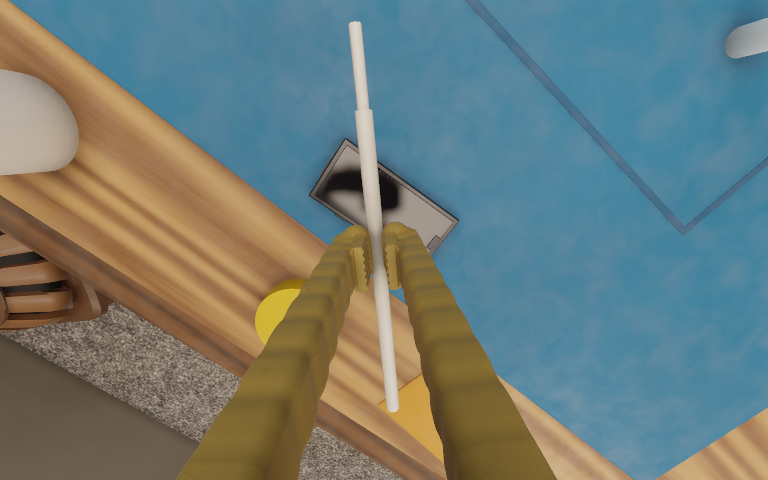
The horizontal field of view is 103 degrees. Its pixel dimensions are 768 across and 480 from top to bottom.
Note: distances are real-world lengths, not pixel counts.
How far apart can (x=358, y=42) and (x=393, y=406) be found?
0.292 metres

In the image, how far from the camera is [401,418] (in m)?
0.450

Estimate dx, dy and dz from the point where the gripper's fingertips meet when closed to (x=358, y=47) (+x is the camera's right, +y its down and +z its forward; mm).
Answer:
(-11, -129, -43)

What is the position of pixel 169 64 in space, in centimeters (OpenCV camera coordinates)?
(-21.5, -17.6, 30.5)

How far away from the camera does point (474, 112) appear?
318mm

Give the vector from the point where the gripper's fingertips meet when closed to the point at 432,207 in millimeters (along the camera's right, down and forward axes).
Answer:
(59, -45, 103)

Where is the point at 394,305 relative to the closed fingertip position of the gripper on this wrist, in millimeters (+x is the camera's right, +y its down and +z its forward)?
(19, 77, 163)

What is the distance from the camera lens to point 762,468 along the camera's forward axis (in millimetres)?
485

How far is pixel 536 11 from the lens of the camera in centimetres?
29.1

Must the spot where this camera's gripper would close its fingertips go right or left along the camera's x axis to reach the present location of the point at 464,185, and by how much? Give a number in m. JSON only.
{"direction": "right", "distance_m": 0.095}

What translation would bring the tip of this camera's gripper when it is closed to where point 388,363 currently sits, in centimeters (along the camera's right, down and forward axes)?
(0.9, 9.9, 3.2)

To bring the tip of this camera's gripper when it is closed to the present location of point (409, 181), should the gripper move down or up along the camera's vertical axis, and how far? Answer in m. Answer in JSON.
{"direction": "up", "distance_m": 0.074}

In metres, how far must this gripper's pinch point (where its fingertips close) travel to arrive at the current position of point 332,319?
0.102

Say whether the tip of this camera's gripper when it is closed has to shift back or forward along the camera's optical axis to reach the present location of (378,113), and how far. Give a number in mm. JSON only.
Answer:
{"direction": "forward", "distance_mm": 85}

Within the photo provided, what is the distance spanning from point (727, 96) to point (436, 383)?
0.448 metres

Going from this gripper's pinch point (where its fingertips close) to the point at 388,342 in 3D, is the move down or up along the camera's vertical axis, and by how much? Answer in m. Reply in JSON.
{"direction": "down", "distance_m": 0.078}

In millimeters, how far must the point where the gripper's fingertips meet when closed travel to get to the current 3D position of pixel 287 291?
174

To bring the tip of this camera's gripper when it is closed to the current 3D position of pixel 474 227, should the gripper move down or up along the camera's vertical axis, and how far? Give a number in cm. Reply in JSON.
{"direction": "up", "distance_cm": 2.3}

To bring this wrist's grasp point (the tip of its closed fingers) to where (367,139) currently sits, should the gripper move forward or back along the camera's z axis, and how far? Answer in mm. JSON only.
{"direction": "back", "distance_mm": 27}

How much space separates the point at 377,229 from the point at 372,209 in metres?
0.016
